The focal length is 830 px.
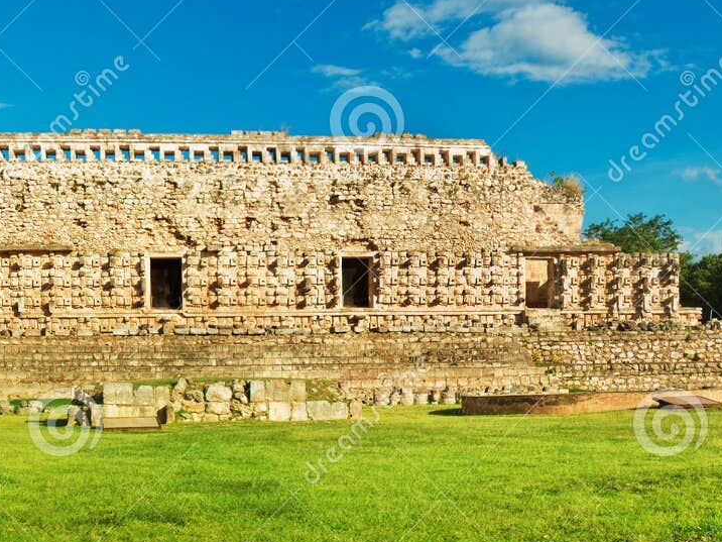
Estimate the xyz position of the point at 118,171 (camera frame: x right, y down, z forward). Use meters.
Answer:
(-7.86, -3.27, 26.04)

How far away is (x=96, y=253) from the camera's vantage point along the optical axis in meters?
22.2

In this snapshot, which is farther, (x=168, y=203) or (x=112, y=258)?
(x=168, y=203)

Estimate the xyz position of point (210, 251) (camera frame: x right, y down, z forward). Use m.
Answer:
(-4.22, -0.54, 22.73)

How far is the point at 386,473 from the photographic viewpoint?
7976 millimetres

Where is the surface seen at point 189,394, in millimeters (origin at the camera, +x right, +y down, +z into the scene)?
(-2902, 2077, 13649)

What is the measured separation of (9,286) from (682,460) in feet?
59.5

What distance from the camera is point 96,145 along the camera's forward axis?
85.8 ft

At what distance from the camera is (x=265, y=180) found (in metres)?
27.2

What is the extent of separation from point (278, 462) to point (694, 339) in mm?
15149

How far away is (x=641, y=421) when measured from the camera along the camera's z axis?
12342 mm

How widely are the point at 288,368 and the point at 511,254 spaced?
943 cm

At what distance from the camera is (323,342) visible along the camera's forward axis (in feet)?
62.1

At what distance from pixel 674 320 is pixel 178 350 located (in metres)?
13.9

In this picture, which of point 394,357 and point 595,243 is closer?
point 394,357

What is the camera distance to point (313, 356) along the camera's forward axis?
1865cm

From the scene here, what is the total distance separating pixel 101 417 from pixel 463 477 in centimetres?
637

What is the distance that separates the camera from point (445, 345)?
19.7 metres

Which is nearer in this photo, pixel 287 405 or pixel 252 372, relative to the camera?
pixel 287 405

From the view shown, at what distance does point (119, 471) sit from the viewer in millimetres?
7899

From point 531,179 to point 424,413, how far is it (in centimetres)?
1734

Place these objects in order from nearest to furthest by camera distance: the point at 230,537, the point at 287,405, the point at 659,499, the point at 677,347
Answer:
the point at 230,537 → the point at 659,499 → the point at 287,405 → the point at 677,347

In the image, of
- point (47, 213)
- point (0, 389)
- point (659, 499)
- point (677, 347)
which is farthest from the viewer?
point (47, 213)
